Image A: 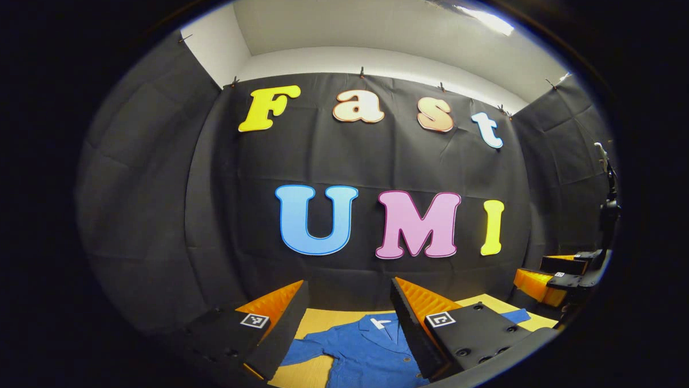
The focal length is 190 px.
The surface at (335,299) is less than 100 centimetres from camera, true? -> yep
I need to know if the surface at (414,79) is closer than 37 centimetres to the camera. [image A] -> nope
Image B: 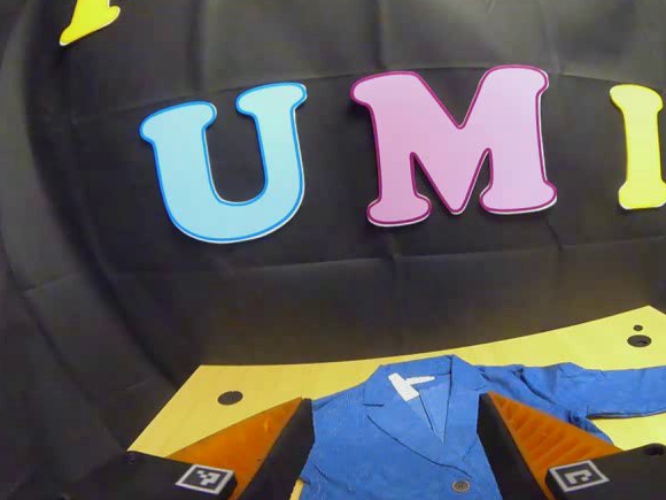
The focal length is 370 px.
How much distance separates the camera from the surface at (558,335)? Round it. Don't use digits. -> sixty-six centimetres
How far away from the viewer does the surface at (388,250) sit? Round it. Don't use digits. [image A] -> sixty-seven centimetres
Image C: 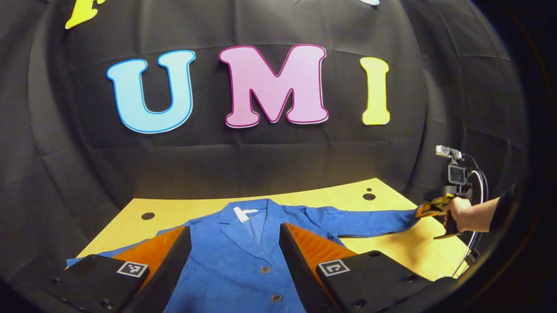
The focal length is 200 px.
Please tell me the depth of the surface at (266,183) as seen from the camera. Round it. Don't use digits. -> seventy-seven centimetres
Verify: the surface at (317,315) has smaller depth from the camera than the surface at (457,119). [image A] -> yep
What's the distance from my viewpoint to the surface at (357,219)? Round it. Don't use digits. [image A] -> sixty-nine centimetres
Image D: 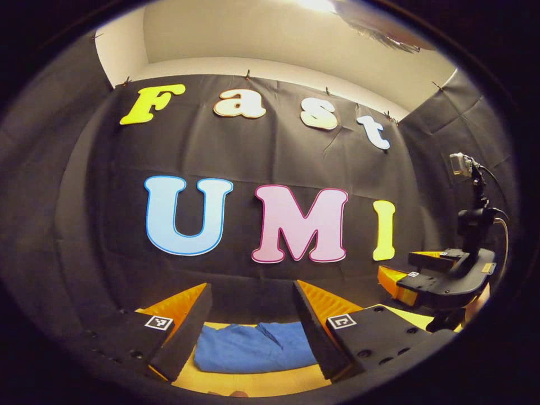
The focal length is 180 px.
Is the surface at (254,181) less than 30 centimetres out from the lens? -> nope
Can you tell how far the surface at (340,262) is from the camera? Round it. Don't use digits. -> sixty-two centimetres
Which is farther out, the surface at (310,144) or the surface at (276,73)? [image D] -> the surface at (276,73)
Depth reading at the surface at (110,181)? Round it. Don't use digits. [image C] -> sixty-three centimetres
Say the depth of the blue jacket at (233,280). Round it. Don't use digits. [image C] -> thirty-four centimetres
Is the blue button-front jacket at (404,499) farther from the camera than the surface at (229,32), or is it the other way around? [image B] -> the surface at (229,32)
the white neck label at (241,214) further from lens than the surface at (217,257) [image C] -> yep
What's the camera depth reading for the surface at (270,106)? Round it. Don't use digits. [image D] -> seventy-two centimetres
